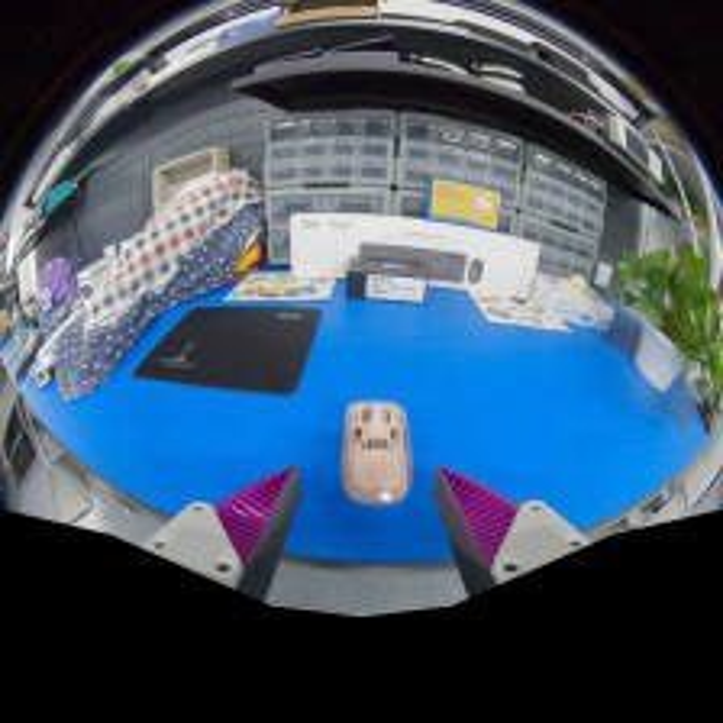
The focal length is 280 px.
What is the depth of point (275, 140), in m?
0.455
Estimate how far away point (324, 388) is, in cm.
31.5
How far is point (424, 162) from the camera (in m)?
0.474
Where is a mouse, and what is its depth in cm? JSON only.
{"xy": [379, 443], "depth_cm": 23.4}
